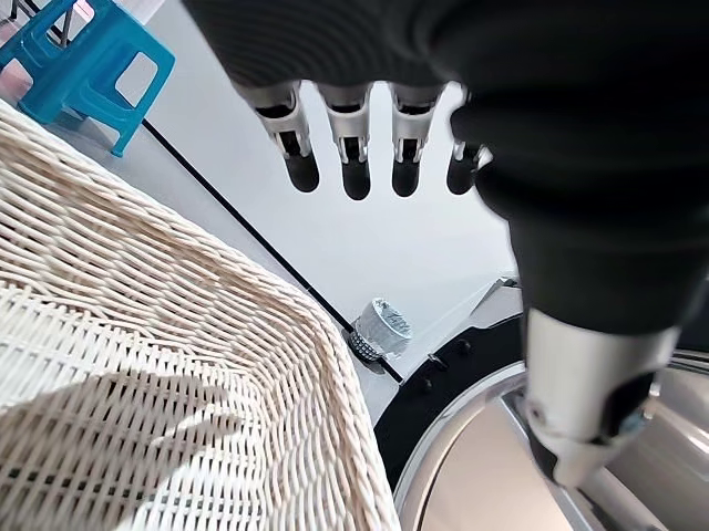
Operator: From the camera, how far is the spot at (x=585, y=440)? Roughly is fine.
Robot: approx. 8 cm
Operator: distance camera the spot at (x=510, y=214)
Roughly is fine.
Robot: approx. 6 cm
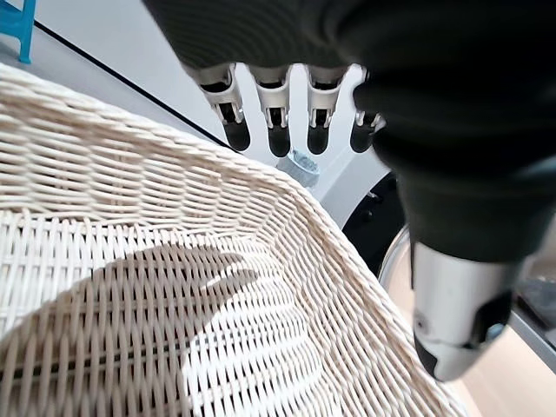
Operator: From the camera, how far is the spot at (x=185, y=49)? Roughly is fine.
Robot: approx. 7 cm
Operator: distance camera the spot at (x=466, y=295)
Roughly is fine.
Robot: approx. 6 cm
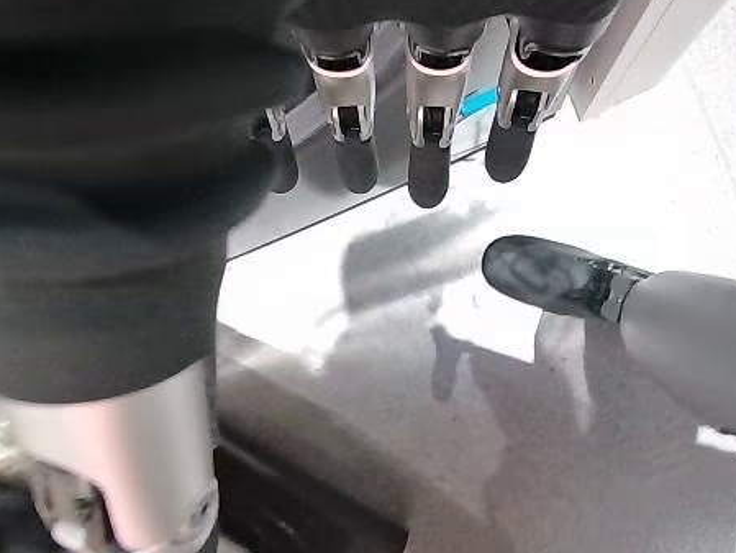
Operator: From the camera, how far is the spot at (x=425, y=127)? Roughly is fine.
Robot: approx. 17 cm
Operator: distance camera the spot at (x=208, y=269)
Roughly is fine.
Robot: approx. 7 cm
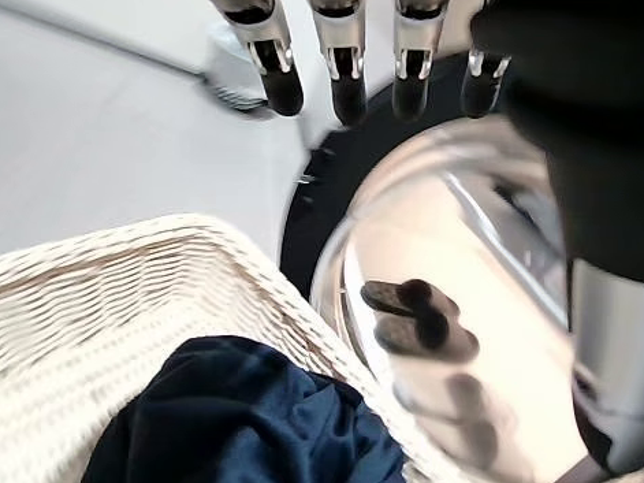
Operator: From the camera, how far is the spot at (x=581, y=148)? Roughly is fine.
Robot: approx. 6 cm
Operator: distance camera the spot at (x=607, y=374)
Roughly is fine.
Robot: approx. 8 cm
